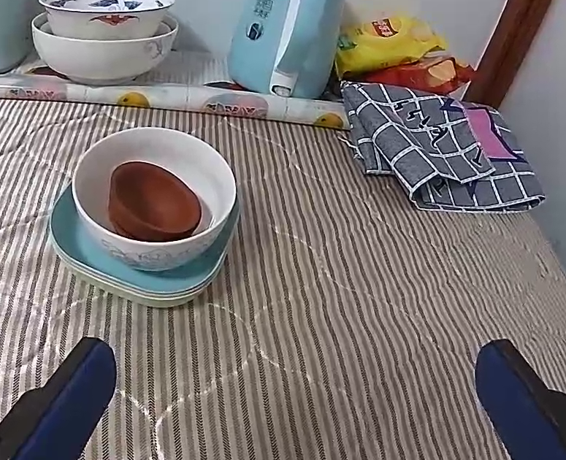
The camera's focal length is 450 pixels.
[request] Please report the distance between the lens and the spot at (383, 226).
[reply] About 469 millimeters.
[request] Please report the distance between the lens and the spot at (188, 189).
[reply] About 349 millimeters.
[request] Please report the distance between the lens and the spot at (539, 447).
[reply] About 76 millimeters.
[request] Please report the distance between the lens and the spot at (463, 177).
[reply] About 540 millimeters.
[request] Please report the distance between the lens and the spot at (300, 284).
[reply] About 387 millimeters.
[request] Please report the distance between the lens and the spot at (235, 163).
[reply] About 482 millimeters.
